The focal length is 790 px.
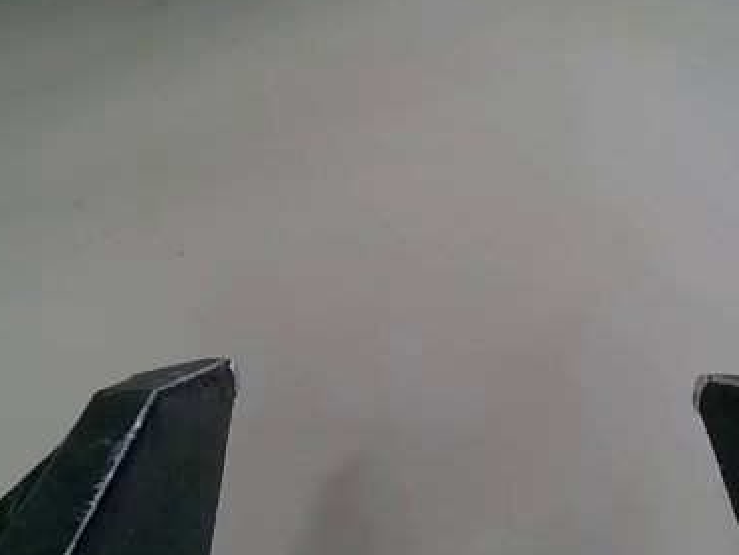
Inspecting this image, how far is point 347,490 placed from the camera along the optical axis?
0.116 metres

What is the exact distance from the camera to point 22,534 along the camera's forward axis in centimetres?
5.9

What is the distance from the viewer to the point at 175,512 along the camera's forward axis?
0.076 meters

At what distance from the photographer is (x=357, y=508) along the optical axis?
114 millimetres

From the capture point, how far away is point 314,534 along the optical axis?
0.368ft

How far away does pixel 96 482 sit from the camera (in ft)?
0.209

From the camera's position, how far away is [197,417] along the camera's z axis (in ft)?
0.285

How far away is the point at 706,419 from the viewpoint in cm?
9.8
